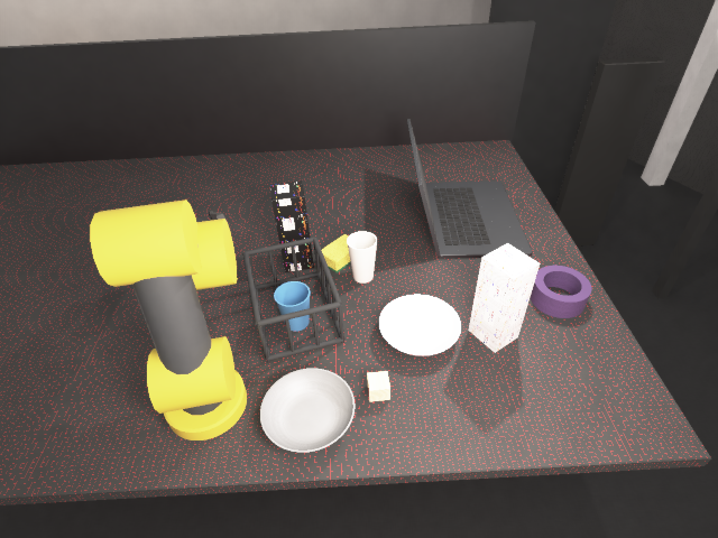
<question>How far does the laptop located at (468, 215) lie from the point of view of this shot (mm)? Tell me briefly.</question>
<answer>1226 mm or so.</answer>
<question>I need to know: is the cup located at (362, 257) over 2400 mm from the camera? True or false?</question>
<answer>false</answer>
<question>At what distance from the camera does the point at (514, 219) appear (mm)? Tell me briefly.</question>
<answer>Looks like 1209 mm.</answer>
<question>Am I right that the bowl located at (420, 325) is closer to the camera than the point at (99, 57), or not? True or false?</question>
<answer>true</answer>
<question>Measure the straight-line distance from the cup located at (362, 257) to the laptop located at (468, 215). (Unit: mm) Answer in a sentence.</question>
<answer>It comes to 380 mm.</answer>
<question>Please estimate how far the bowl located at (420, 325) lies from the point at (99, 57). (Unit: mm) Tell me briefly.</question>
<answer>Best guess: 1222 mm.</answer>
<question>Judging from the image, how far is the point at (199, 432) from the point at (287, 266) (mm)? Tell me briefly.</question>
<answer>roughly 439 mm</answer>
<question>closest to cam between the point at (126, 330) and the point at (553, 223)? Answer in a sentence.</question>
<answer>It's the point at (126, 330).</answer>
